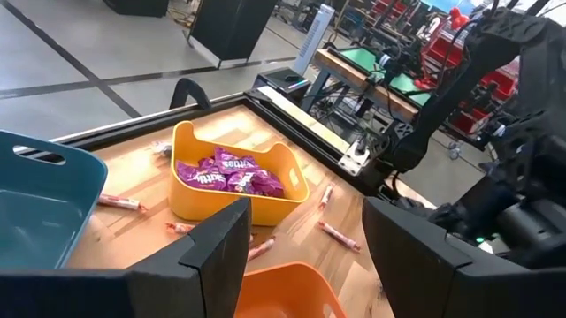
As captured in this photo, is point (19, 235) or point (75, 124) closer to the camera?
point (19, 235)

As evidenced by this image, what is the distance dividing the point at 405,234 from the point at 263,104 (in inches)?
27.93

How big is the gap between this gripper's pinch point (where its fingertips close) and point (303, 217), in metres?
0.416

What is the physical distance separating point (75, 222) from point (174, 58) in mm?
2759

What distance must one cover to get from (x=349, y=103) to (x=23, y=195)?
289.6 centimetres

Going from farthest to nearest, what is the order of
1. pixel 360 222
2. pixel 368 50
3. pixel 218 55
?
pixel 218 55, pixel 368 50, pixel 360 222

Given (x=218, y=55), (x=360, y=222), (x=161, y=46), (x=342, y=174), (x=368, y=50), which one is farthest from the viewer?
(x=218, y=55)

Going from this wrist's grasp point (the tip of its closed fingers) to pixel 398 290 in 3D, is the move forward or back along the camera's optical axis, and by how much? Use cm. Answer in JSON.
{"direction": "back", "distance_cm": 2.8}

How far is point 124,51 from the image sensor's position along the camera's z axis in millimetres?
2416

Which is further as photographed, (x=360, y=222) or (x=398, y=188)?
(x=398, y=188)

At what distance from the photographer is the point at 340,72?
1.655 meters

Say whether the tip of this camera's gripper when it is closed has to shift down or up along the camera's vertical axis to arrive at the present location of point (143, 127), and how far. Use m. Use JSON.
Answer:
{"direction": "up", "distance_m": 0.078}

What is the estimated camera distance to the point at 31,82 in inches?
65.76

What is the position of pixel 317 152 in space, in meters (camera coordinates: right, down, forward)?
(0.077, -0.022, 0.690)

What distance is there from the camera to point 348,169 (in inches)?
26.44

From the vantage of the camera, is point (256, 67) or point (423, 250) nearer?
point (423, 250)

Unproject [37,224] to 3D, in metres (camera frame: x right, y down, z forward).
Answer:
(-0.272, 0.070, 0.312)

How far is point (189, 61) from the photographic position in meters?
2.845

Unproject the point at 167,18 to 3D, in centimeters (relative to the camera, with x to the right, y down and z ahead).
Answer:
(-142.0, -174.0, 344.3)

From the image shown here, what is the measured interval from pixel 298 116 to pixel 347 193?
0.939ft

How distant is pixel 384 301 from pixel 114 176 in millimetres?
450

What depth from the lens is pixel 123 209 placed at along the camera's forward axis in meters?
0.374

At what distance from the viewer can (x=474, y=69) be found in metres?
0.491

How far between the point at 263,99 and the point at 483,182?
54.2 centimetres

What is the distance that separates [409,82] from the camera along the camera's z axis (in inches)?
76.85

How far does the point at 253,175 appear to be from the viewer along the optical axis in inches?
17.02

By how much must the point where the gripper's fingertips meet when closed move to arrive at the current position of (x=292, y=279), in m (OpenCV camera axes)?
(-0.001, 0.122, 0.231)
